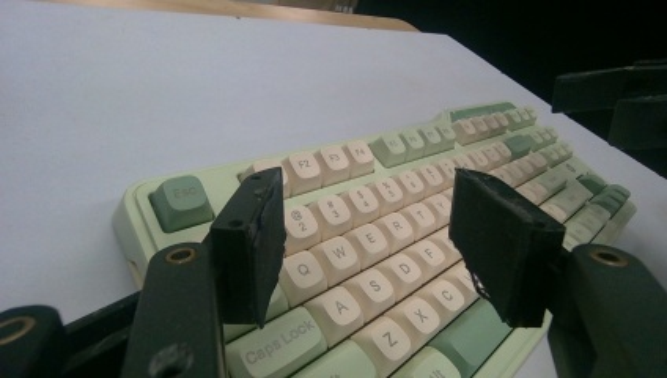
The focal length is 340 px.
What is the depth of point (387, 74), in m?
0.381
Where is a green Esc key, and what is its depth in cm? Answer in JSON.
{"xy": [180, 200], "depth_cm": 12.6}
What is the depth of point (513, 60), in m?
0.839
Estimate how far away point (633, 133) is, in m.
0.162
